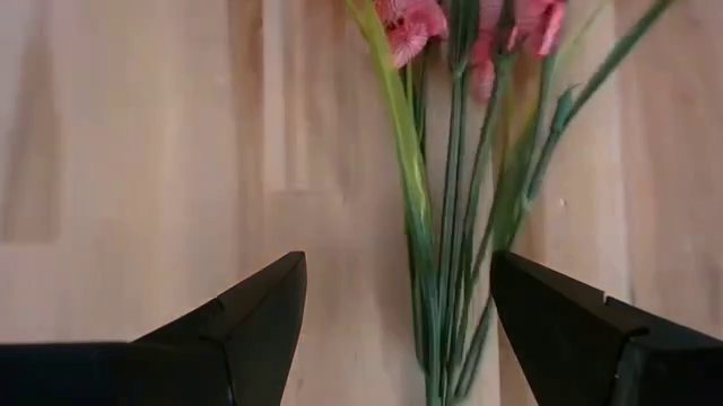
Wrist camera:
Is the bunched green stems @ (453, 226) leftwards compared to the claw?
Nope.
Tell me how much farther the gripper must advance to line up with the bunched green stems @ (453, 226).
24mm from the fingertips.
